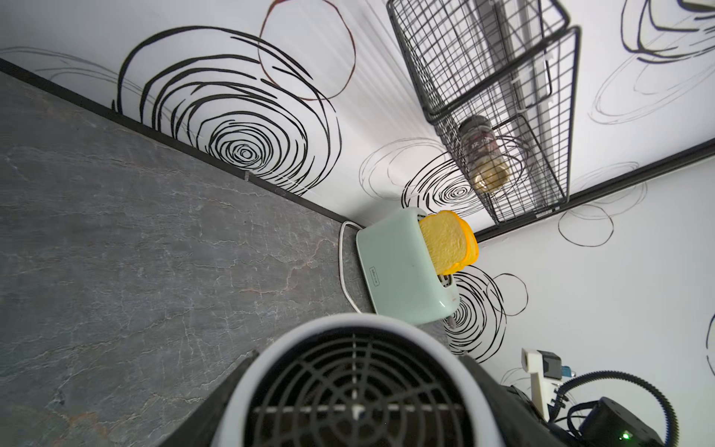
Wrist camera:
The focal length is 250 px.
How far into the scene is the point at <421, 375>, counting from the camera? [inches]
approximately 2.9 in

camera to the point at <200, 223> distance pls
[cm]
approximately 33.4 cm

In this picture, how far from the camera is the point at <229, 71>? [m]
approximately 0.309 m

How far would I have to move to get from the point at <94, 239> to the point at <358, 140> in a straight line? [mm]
approximately 364 mm

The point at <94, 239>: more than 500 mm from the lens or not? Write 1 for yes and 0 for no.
0

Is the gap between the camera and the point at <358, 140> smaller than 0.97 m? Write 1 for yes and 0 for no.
1

